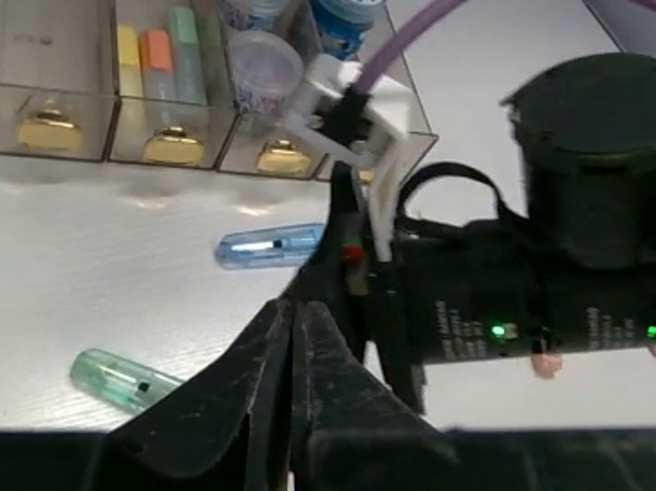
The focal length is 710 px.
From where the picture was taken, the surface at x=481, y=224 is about 29.4 centimetres away.
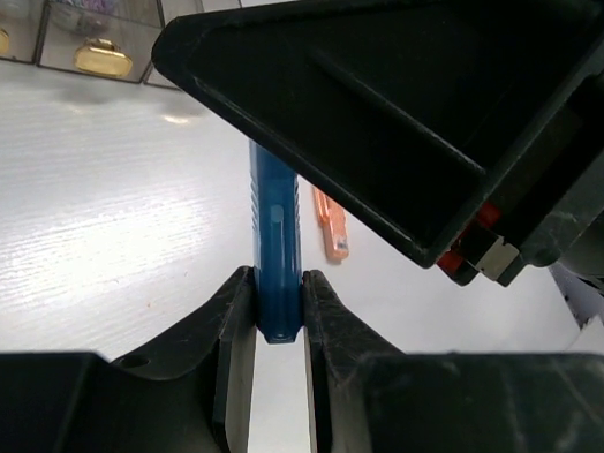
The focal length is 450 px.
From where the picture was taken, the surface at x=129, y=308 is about 30.4 centimetres away.
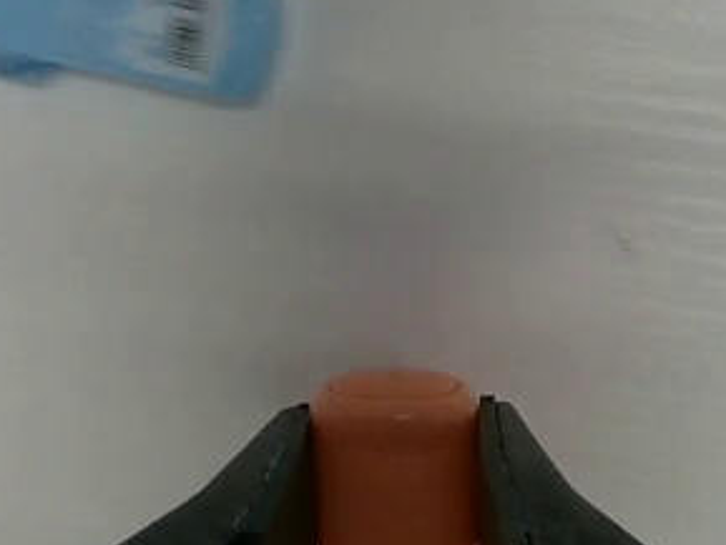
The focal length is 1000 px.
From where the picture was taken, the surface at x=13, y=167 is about 17.7 centimetres away.
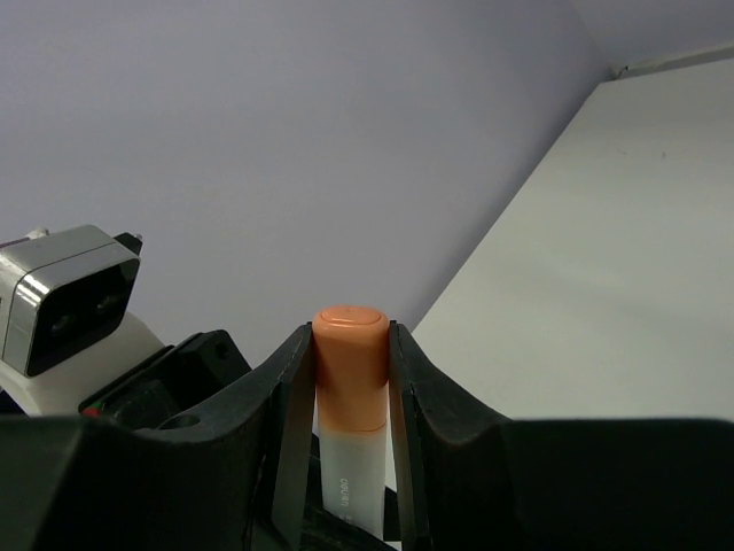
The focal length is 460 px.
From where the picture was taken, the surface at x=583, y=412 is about 37.2 centimetres away.
